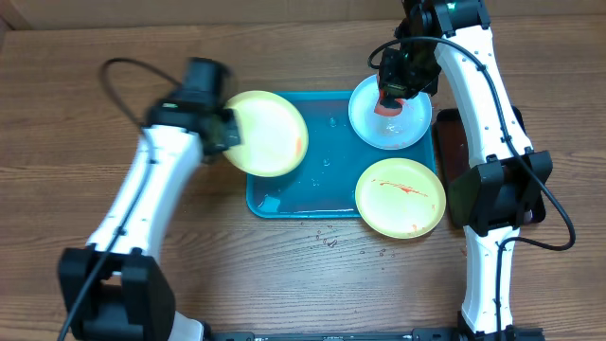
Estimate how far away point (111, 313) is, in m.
0.448
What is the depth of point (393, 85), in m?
0.729
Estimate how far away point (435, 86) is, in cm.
74.3
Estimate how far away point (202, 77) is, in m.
0.615
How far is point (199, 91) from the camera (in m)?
0.614
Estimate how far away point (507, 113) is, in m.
0.530
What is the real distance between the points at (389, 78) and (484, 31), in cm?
19.3
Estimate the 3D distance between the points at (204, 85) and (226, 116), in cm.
12.8
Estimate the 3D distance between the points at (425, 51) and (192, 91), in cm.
34.9
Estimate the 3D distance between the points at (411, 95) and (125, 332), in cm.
56.6
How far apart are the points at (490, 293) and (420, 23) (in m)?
0.397
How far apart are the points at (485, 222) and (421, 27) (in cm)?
27.2
